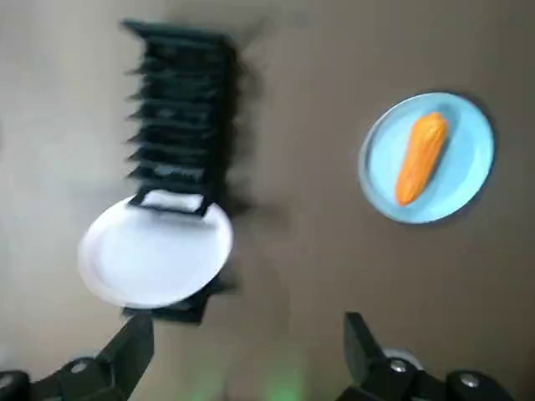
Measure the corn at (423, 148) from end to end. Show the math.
Physical span ≈ 13.3 cm
Edges: (405, 205), (435, 113)
Span in the image = √((435 - 405)² + (205 - 113)²) = 97 px
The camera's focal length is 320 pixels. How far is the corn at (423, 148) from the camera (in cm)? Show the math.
Depth = focal length · physical span / span in the image = 320 · 13.3 / 97 = 43.9 cm
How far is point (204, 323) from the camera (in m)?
0.58
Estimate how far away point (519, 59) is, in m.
0.43
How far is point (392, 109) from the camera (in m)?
0.45
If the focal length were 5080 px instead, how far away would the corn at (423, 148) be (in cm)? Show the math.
Depth = focal length · physical span / span in the image = 5080 · 13.3 / 97 = 696.5 cm
